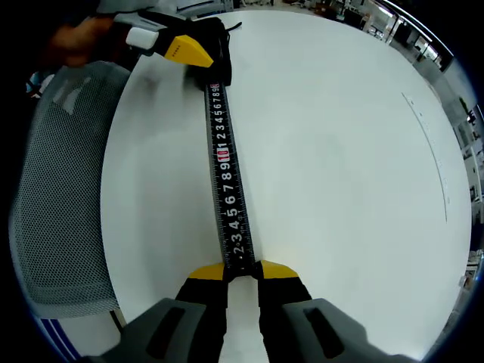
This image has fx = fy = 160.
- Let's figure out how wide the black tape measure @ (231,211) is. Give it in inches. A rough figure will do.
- Around 1 in, I'd say.
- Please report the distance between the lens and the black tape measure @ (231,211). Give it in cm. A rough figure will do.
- I'd estimate 12 cm.
